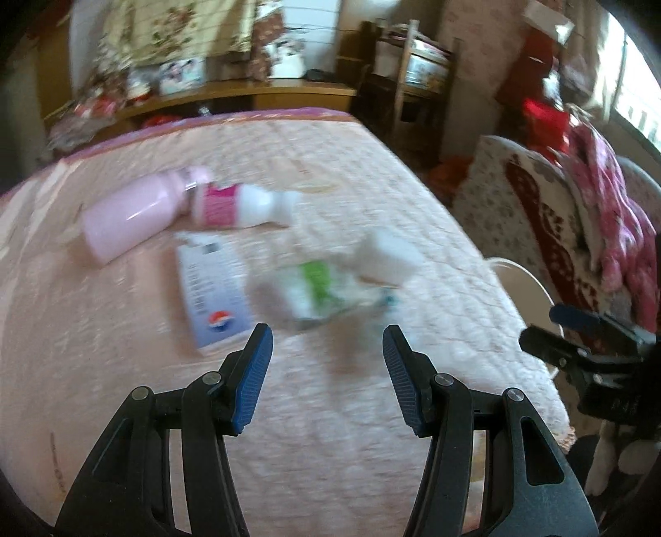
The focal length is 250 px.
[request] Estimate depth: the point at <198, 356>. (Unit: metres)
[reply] I'd say 0.175 m.
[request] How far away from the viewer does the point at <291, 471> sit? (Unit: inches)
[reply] Close to 5.2 in.
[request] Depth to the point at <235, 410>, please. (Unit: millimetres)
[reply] About 66 mm.
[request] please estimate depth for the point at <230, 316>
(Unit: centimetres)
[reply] It's about 18.2 cm away.
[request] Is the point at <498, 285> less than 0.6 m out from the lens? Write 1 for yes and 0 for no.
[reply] 1
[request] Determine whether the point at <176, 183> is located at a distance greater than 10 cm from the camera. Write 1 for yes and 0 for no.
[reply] 1
